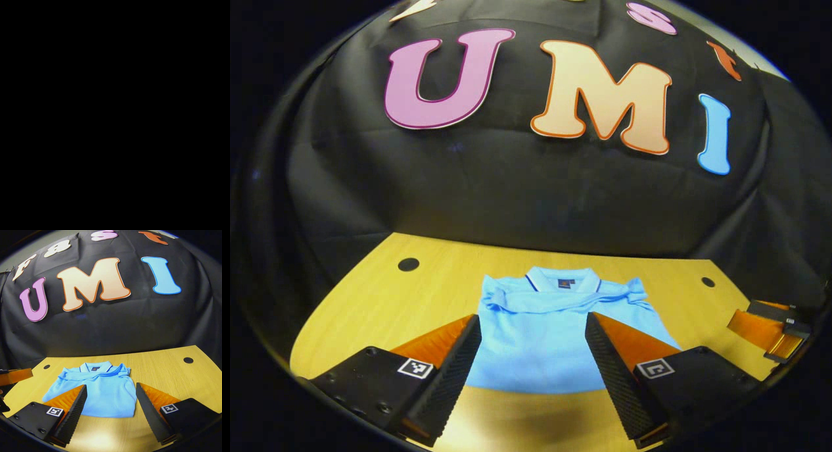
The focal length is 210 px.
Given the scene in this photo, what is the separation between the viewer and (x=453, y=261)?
45.6 cm

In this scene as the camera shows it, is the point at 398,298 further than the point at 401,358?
Yes

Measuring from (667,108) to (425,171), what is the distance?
0.600 m

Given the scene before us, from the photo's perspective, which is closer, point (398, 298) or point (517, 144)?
point (398, 298)

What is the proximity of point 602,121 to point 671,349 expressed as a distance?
448 mm

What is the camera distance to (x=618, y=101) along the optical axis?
0.348m

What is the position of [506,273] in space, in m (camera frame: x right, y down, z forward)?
(-0.054, 0.118, 0.443)

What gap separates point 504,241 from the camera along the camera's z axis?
524 mm

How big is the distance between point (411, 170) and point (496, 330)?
44.1 cm

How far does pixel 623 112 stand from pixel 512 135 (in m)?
0.250

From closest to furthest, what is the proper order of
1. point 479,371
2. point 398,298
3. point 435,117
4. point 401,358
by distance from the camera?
point 401,358
point 479,371
point 398,298
point 435,117

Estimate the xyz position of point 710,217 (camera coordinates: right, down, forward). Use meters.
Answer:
(0.535, -0.034, 0.460)

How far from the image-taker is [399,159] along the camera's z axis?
1.380ft

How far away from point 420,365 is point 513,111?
45.8 cm

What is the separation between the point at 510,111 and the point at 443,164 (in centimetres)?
19.9

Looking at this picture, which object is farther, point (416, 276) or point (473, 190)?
point (473, 190)

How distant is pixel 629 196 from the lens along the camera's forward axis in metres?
0.451

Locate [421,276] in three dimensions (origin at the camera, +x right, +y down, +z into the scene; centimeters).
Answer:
(-23.3, 11.9, 39.5)

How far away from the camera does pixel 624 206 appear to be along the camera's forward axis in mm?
465

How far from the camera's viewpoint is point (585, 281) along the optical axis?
423mm

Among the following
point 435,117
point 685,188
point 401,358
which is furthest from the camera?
point 685,188

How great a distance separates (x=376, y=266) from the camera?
38.6 cm

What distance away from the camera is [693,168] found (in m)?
0.404
